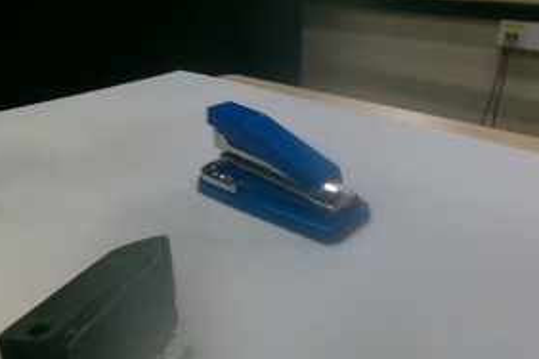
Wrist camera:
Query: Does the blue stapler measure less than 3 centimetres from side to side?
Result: no
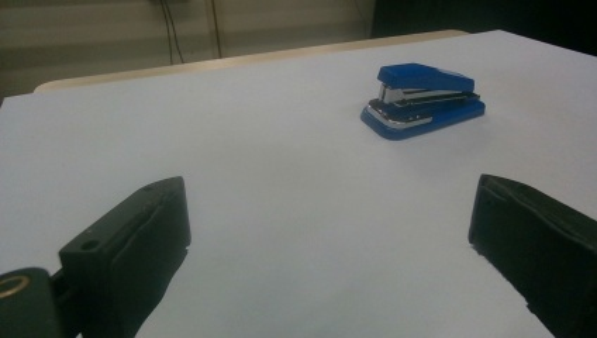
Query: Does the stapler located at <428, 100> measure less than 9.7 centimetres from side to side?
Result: yes
